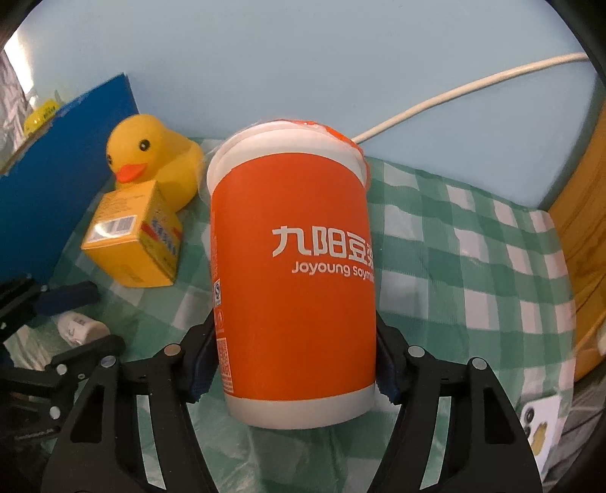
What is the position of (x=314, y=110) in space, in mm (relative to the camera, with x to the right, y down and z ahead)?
(18, -134, 205)

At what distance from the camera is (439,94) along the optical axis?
0.149 m

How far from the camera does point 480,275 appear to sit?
144mm

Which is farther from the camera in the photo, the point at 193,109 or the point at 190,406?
the point at 193,109

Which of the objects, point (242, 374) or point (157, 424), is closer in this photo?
point (157, 424)

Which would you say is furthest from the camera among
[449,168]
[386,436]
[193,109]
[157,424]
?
[193,109]

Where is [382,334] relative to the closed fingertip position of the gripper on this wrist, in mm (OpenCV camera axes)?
(34, 0, -43)

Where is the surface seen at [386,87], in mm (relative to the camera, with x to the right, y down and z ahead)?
(82, -142, 164)

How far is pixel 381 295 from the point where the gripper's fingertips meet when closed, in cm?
5.5

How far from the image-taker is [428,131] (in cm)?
18.3

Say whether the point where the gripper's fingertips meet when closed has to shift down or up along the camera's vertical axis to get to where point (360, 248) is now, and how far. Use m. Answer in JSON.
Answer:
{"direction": "up", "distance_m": 0.035}

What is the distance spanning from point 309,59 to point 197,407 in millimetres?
274

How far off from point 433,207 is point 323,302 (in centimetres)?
17.1

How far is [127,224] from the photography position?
107 mm

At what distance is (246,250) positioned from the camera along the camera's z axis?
0.076 meters

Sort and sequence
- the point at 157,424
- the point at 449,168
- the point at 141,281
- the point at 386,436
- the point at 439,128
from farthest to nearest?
the point at 449,168 > the point at 439,128 > the point at 141,281 > the point at 386,436 > the point at 157,424

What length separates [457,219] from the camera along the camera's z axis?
176mm

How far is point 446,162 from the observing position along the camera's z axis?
0.202 meters

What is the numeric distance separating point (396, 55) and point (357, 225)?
17.4 centimetres

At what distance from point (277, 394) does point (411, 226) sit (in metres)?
0.160

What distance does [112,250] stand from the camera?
10.7 cm

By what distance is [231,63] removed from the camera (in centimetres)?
17.6

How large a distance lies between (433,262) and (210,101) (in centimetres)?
27.4

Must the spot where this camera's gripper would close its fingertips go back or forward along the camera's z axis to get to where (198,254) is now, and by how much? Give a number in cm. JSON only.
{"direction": "forward", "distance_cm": 2.8}

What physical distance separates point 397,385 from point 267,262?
61 millimetres

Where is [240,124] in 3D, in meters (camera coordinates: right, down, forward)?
(-0.063, -0.137, 0.236)

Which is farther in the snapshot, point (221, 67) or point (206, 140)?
point (206, 140)
